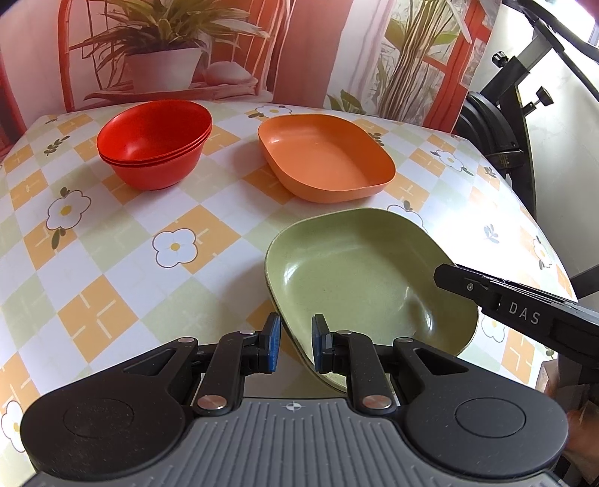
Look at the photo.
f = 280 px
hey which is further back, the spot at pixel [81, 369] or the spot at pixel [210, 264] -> The spot at pixel [210, 264].
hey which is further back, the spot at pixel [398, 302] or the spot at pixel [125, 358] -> The spot at pixel [398, 302].
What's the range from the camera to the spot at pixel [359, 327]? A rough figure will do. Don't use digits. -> Twenty centimetres.
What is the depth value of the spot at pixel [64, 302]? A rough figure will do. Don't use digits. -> Seventeen centimetres.
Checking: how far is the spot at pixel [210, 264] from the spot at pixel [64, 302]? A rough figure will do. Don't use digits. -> Fourteen centimetres.
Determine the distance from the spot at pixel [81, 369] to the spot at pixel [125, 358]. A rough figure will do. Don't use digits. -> Four centimetres.
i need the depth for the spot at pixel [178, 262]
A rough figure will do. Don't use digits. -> Twenty-two centimetres.
